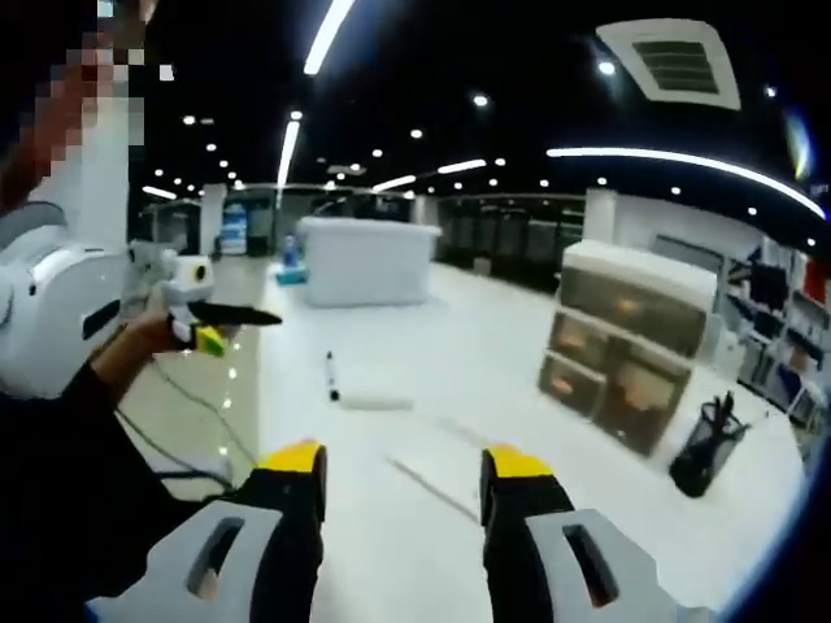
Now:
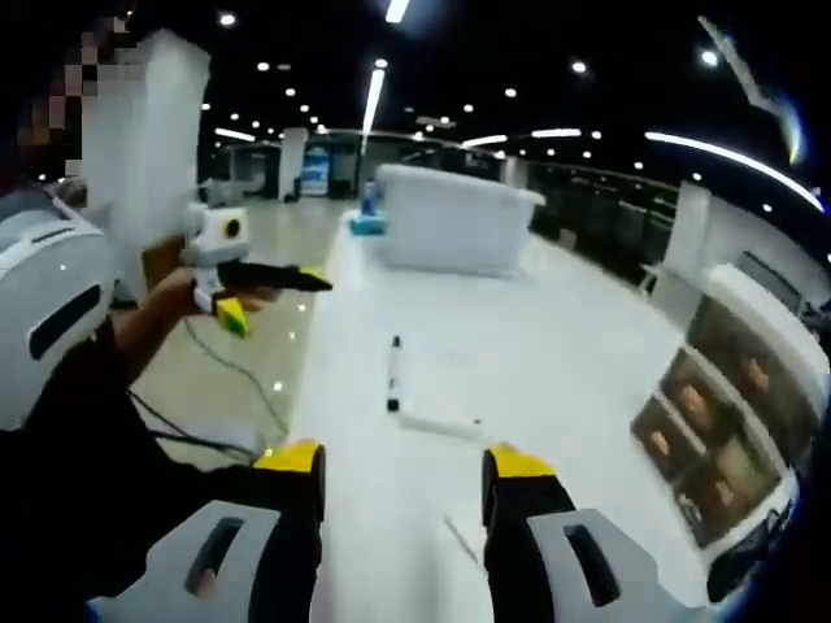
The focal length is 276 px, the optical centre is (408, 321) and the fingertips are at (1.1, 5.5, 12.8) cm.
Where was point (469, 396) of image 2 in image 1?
[395, 383]
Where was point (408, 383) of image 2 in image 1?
[344, 380]
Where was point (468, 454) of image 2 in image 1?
[404, 421]
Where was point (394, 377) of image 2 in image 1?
[332, 378]
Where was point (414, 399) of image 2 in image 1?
[352, 388]
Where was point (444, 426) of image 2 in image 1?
[379, 403]
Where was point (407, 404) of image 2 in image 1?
[345, 392]
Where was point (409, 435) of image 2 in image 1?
[352, 414]
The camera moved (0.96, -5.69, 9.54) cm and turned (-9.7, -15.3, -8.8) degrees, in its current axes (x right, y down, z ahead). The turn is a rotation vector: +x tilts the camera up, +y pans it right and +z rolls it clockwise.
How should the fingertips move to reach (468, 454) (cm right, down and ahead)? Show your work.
Match in image 1: (404, 421)
Lens distortion: too large to triangulate
Depth by eye: about 23.9 cm
Right of the camera: about 5.7 cm
Down from the camera: about 12.8 cm
Offset = (right, down, depth) - fingertips = (5.7, 12.8, 23.9) - (1.1, 5.5, 12.8) = (4.6, 7.3, 11.1) cm
Between the fingers? no
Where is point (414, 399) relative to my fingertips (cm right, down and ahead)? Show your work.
Match in image 1: (352, 388)
Lens distortion: small
Corrected for the turn = (352, 388) rotated by (9.7, 15.3, 8.8) degrees = (421, 336)
Shift in y = 336 - 399 = -63 px
Pixels from centre = 336 - 321 = 15 px
Depth = (focal length * move down - pixels from centre * move ahead) / shift = (276 * (-5.69) - 15 * 9.54) / (-63) = (-1570.44 - 143.1) / (-63) = -1713.54 / (-63) = 27.2 cm
Right of the camera = (x - centre x) * depth / focal length = (414 - 408) * 27.2 / 276 = 0.6 cm
Down from the camera = (y - centre y) * depth / focal length = (399 - 321) * 27.2 / 276 = 7.7 cm
Offset = (right, down, depth) - fingertips = (0.6, 7.7, 27.2) - (1.1, 5.5, 12.8) = (-0.5, 2.2, 14.4) cm
Between the fingers? no
